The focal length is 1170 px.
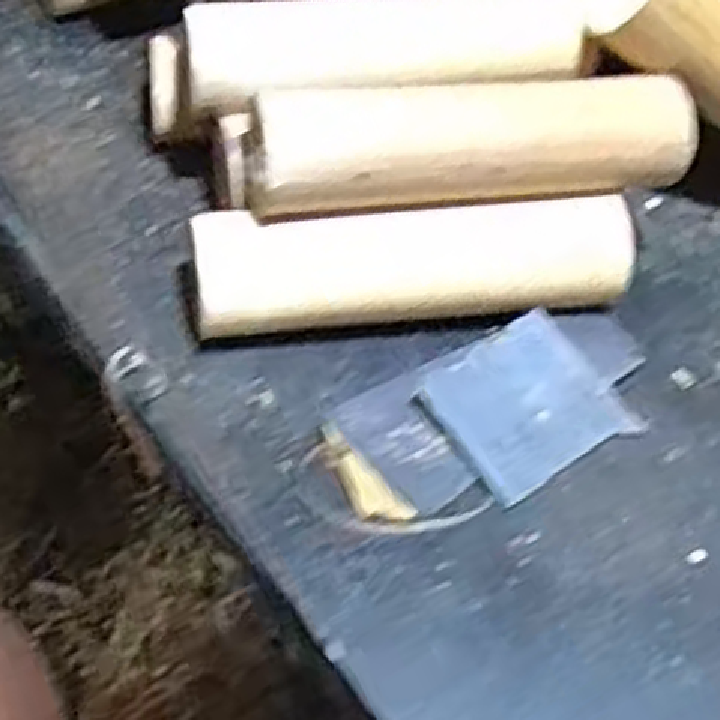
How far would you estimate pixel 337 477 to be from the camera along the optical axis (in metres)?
0.450

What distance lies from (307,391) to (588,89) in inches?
6.75

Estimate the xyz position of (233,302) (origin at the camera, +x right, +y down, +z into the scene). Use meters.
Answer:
(-0.050, -0.023, 0.467)

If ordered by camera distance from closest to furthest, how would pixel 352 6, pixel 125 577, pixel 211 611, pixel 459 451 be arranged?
pixel 459 451, pixel 352 6, pixel 211 611, pixel 125 577

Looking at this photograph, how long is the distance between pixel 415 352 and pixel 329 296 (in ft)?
0.144

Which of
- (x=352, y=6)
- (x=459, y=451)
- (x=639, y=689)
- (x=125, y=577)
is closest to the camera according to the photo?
(x=639, y=689)

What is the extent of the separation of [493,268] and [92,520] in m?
0.623

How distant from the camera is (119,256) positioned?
20.28 inches

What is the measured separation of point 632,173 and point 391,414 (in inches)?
5.62

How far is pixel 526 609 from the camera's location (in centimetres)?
42.3

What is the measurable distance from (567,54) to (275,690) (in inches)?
17.52

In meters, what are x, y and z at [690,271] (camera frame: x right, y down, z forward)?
(0.154, -0.041, 0.539)

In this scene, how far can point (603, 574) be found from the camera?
0.434m

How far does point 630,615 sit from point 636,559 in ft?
0.076

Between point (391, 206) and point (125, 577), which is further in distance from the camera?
point (125, 577)

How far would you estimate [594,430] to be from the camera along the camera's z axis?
1.548 feet

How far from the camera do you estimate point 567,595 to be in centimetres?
42.8

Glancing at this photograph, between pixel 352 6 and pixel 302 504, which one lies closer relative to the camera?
pixel 302 504

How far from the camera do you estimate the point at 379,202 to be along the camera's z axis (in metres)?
0.464

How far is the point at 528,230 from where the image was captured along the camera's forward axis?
48.2 centimetres

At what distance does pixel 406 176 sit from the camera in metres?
0.457

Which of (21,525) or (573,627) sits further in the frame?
(21,525)

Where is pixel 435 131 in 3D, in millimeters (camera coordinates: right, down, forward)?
(30, -90, 454)
